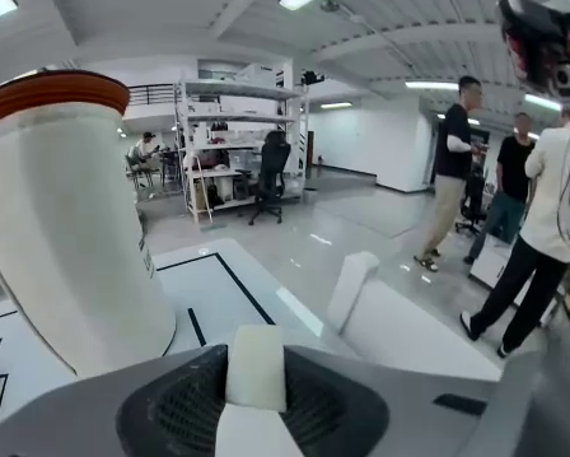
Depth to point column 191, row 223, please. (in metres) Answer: 2.499 metres
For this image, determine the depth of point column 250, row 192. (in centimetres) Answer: 256.6 centimetres
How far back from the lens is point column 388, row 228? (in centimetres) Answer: 282.6 centimetres
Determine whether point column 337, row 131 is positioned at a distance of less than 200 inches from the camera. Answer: no
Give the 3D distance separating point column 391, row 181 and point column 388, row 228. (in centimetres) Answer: 380.9 centimetres
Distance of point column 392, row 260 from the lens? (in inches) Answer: 79.2 inches
